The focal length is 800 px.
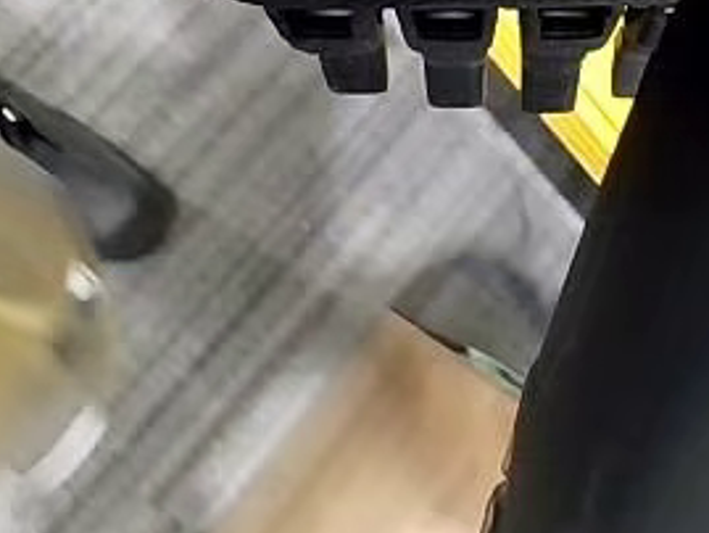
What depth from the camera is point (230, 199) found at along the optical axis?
0.59 m

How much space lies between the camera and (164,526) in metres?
0.63

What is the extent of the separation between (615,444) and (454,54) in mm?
95

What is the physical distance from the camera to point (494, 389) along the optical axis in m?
0.51

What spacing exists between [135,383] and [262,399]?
88 mm

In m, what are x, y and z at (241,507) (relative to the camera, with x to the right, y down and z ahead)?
(-0.076, 0.172, 0.635)

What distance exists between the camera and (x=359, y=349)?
2.111 ft

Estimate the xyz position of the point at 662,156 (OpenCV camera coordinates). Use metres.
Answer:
(0.029, -0.010, 0.071)

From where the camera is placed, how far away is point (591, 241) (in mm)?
85

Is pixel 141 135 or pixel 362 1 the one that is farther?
pixel 141 135

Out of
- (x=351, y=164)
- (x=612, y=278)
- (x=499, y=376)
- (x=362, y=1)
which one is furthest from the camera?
(x=351, y=164)

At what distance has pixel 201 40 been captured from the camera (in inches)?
21.91

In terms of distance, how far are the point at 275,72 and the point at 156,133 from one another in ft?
0.29

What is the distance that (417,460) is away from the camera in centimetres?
52.1

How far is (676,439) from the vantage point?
3.10 inches

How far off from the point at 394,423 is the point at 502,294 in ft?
0.57

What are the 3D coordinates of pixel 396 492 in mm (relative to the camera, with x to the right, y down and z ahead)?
(29, 138, 520)

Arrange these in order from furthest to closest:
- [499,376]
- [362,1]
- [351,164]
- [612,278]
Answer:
1. [351,164]
2. [499,376]
3. [362,1]
4. [612,278]

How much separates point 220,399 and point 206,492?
6.9 cm

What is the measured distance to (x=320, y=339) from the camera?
2.080ft

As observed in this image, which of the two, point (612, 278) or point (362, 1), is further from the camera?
point (362, 1)

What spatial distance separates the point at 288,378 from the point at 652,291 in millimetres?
569

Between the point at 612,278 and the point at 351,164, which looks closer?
the point at 612,278
